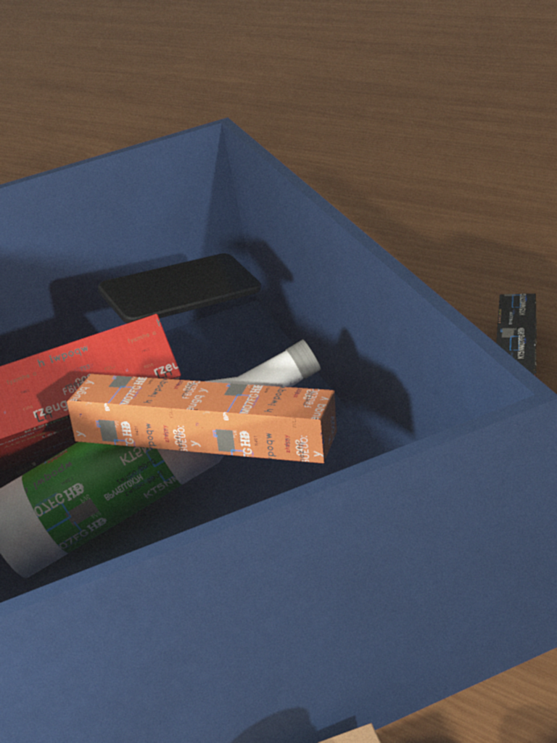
> In three-dimensional space, how far apart are the box seen at (205, 417) and the bottle seen at (109, 481) in cm? A rough figure will do.
Close to 11 cm.
> In three-dimensional space, how far apart are the phone seen at (178, 287) and pixel (480, 463) in cm? A rough figure will do.
Close to 43 cm.
> In three-dimensional space, how far apart are pixel (157, 223) and pixel (403, 437) in cm? A rough figure will do.
Close to 40 cm.
> In three-dimensional space, how far apart are pixel (40, 40) and pixel (187, 254) in cm? A rough figure will do.
Close to 139 cm.
> In three-dimensional space, how far apart are pixel (526, 643) and pixel (248, 227) in cm? A rough figure will do.
Close to 57 cm.
> What depth would a depth sensor at the camera report for the phone seen at (178, 287) in cm? A rough figure will do.
97 cm or so.
